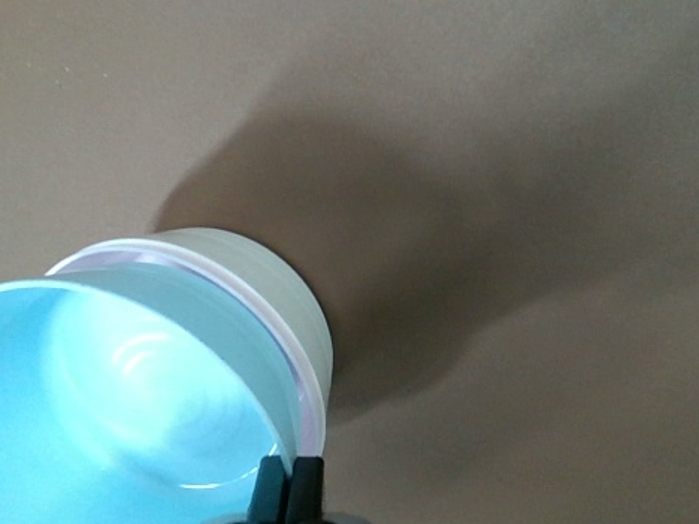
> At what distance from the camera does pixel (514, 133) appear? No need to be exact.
18 cm
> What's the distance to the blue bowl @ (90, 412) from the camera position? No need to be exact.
20 cm
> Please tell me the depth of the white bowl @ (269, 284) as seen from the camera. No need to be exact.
19 cm
